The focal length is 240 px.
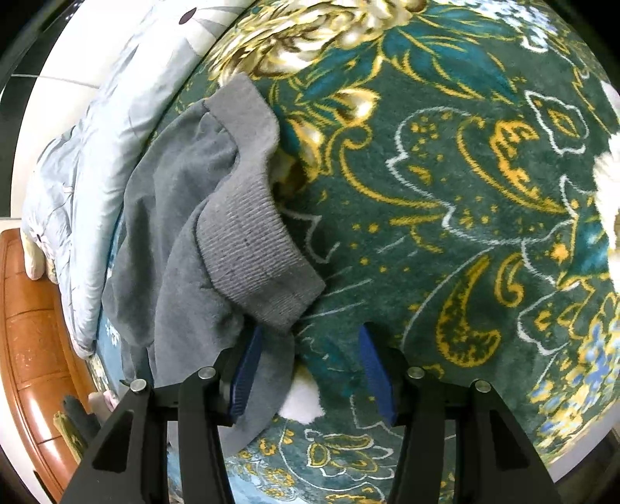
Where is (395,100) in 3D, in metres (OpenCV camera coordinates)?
(0.047, -0.088, 0.099)

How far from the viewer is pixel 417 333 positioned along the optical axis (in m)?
0.10

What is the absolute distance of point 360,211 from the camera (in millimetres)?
113

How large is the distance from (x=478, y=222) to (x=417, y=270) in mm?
38

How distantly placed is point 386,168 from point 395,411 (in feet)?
0.34

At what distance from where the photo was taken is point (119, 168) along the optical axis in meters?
0.27

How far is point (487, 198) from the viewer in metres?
0.08

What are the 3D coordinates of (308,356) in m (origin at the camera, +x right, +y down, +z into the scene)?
(0.000, 0.055, 0.131)

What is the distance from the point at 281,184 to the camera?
0.13 metres

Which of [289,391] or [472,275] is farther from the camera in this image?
[289,391]

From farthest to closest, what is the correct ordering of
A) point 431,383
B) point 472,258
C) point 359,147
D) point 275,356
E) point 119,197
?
1. point 119,197
2. point 275,356
3. point 359,147
4. point 472,258
5. point 431,383

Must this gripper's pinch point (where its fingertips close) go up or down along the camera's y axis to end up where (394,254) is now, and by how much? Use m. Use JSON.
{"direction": "up", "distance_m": 0.040}

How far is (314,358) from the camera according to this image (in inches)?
5.09

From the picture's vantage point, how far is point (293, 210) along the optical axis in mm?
129

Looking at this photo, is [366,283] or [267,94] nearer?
[366,283]

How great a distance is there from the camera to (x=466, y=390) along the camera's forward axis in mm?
63

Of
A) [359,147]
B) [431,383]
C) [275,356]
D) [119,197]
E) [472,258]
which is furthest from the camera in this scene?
[119,197]

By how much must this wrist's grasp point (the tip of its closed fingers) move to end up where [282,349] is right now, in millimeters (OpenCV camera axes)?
(-17, 15, 6)

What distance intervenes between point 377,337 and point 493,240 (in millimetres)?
72

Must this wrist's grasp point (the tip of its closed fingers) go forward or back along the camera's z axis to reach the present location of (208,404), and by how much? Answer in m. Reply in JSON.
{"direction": "back", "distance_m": 0.066}

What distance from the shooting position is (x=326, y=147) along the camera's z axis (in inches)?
4.70

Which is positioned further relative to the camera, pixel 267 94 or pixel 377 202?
pixel 267 94

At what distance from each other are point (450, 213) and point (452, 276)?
29 millimetres

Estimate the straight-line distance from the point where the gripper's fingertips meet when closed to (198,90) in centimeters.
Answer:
26.1

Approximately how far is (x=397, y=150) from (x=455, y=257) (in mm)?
59

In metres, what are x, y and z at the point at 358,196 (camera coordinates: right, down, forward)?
(0.025, -0.033, 0.113)

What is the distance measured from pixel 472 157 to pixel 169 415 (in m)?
0.17
